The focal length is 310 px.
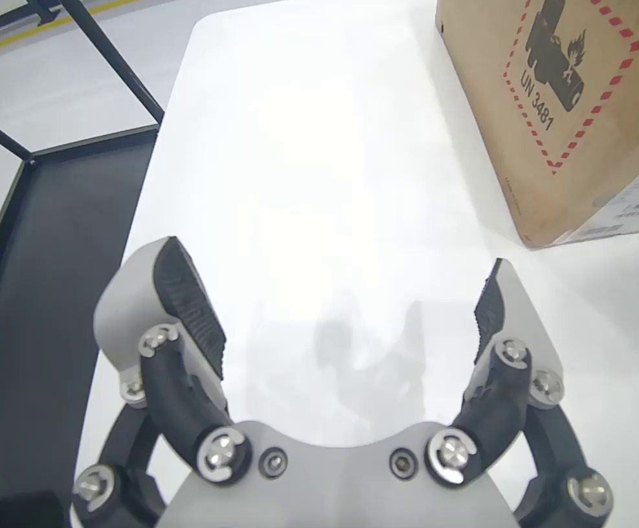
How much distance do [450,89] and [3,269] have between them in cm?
84.4

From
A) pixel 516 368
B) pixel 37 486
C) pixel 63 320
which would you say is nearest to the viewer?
pixel 516 368

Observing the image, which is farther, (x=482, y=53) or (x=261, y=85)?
(x=261, y=85)

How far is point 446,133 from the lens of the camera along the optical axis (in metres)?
0.275

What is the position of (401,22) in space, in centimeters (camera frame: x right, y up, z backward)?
(9.8, 29.2, -34.5)

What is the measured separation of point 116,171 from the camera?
0.642 metres

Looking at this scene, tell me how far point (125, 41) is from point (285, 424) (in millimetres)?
2173

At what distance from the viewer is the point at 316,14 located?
379 millimetres

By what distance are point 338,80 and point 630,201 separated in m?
0.286

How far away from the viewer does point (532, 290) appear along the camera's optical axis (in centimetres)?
21.1

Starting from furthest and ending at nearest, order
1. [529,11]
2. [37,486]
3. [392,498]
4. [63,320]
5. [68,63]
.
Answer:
1. [68,63]
2. [63,320]
3. [37,486]
4. [529,11]
5. [392,498]

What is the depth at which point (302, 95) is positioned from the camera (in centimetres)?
32.7

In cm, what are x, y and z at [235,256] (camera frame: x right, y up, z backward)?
(-7.1, 0.7, -26.6)

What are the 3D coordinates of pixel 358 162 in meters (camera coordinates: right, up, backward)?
(0.037, 0.094, -0.281)

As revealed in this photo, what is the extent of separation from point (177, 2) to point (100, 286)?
1.951m

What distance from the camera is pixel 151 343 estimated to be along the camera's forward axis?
8.3cm

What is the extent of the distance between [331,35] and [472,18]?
7.25 inches

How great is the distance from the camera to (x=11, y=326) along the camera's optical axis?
0.551 m

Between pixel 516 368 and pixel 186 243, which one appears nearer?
pixel 516 368

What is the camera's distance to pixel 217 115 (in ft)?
1.106

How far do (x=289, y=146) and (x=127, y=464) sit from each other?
0.282 m

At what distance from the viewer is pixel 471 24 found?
23.8 centimetres

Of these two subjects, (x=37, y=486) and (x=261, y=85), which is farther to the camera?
(x=37, y=486)
